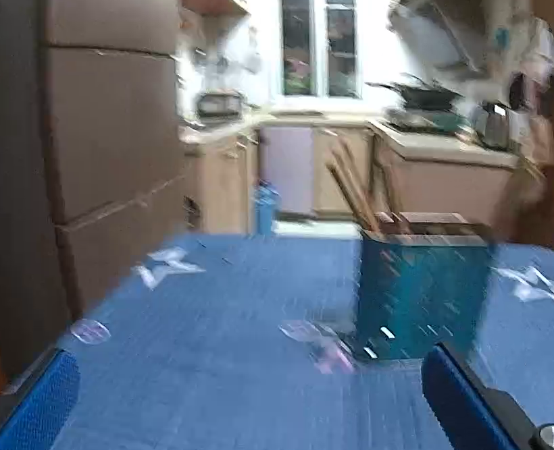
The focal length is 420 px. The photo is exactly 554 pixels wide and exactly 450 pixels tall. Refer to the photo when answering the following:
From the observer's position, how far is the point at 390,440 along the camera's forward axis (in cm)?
30.5

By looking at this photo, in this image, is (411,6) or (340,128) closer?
(411,6)

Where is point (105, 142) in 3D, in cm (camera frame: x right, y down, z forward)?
(-36.6, -18.1, 82.9)

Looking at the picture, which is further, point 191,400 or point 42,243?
point 42,243

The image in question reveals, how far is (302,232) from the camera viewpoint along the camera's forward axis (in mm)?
2939

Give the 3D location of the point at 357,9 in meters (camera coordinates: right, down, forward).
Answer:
(0.695, -1.808, 3.102)

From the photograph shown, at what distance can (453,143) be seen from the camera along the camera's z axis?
1.701m

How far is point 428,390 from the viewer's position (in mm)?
108

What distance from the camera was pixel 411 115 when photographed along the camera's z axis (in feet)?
6.587

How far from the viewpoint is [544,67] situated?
114.2 centimetres

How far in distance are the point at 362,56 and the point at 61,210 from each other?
307.3 cm

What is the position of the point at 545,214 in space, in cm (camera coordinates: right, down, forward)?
(99.9, -4.5, 130.9)

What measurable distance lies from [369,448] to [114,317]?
0.355 metres

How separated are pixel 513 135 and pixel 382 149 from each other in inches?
33.65

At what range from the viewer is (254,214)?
2773mm

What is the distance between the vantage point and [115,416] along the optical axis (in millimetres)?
326

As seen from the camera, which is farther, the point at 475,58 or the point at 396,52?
the point at 396,52

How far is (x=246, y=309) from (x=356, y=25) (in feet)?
10.699

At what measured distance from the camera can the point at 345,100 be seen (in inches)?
133.05

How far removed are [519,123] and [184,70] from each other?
223.5cm

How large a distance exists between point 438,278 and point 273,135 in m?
2.737

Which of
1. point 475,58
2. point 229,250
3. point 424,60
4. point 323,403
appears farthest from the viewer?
point 424,60

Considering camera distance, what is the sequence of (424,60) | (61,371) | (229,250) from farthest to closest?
(424,60) > (229,250) > (61,371)
